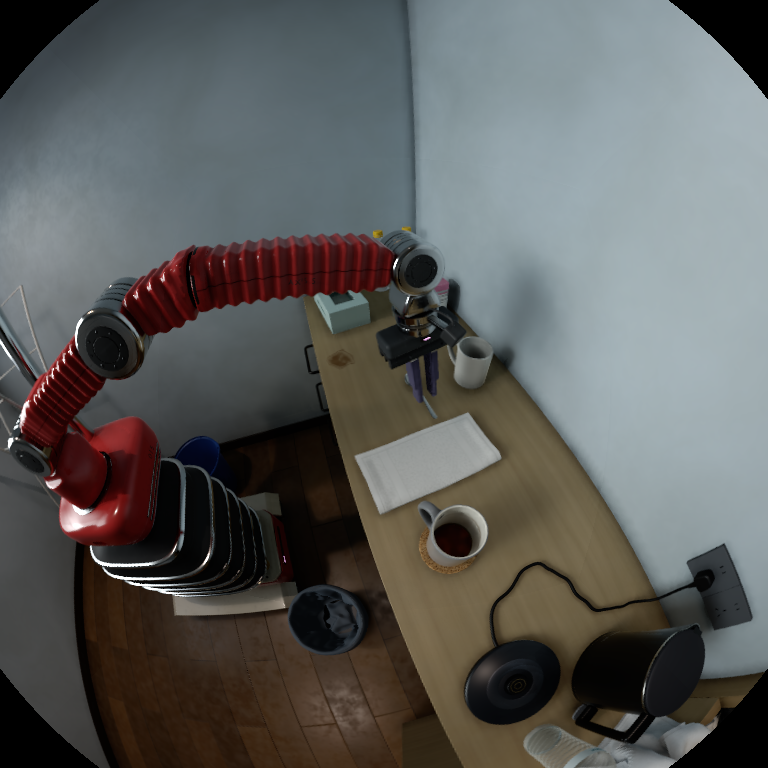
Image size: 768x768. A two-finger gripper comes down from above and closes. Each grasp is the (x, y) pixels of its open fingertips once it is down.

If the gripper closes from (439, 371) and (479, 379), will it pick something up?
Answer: No

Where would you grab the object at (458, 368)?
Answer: [[453, 362], [492, 370]]

